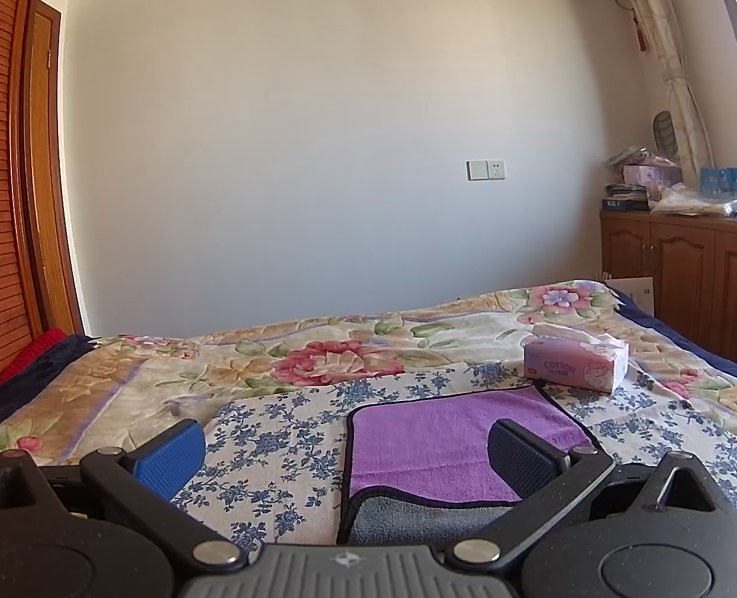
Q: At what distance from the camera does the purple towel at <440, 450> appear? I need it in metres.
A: ~0.48 meters
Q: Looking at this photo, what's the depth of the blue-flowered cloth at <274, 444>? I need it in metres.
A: ~0.54 meters
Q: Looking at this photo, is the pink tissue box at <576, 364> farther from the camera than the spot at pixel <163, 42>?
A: no
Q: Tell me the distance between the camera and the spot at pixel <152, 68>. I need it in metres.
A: ~1.61 meters
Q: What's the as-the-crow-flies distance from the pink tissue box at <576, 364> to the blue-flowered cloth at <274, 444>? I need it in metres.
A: ~0.44 meters
